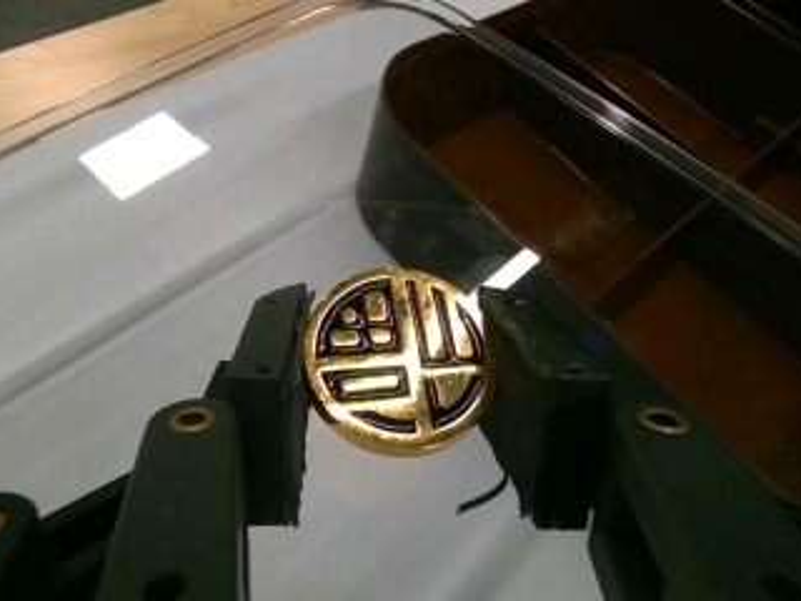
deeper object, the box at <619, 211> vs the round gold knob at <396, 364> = box
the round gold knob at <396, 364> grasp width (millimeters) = 31
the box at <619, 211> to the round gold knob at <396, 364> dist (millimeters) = 247
